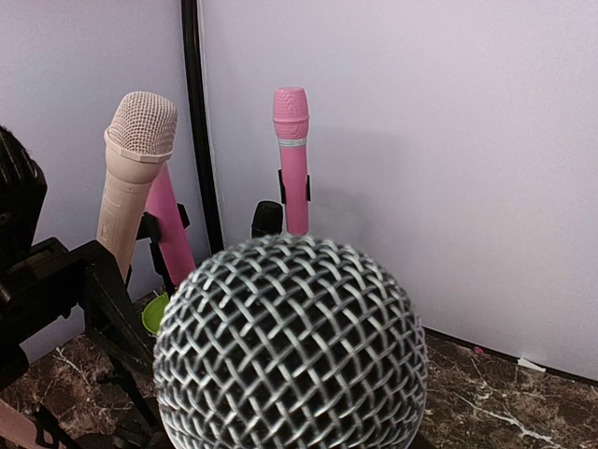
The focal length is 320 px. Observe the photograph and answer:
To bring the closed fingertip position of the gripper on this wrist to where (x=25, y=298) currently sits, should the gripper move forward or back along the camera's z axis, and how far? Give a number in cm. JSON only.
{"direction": "forward", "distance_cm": 2.6}

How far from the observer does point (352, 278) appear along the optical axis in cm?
6.3

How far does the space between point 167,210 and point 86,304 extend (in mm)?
166

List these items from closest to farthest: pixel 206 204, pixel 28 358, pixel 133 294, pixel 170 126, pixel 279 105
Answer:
pixel 170 126
pixel 279 105
pixel 28 358
pixel 133 294
pixel 206 204

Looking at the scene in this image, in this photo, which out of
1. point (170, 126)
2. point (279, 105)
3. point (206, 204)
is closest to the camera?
point (170, 126)

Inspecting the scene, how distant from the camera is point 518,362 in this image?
0.468 meters

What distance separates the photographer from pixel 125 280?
26.2 centimetres

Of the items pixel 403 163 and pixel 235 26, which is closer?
pixel 403 163

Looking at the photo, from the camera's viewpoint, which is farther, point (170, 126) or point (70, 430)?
point (70, 430)

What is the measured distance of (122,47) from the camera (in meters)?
0.564

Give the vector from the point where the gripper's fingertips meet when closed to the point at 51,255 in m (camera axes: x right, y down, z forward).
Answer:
(-0.131, -0.035, 0.048)

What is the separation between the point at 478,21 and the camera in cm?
34.4

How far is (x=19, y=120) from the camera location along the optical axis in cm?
43.1

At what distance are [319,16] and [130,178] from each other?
482 millimetres

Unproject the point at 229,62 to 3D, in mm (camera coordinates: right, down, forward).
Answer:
(-139, -371, 658)

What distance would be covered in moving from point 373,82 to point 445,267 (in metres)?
0.347

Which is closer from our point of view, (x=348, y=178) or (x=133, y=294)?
(x=348, y=178)

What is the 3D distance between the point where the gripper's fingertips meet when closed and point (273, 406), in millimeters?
48

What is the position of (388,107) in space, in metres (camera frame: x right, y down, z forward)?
(0.162, -0.196, 0.490)

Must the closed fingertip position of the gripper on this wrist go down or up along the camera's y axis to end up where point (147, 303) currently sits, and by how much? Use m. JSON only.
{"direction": "down", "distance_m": 0.130}

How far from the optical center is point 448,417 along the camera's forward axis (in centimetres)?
39.3

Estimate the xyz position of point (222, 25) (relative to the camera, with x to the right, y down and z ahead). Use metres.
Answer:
(-0.155, -0.458, 0.627)

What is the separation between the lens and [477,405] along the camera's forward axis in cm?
40.0

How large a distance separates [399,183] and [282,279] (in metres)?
0.514

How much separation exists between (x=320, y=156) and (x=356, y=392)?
1.912ft

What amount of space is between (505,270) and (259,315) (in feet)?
1.807

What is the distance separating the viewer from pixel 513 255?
1.447ft
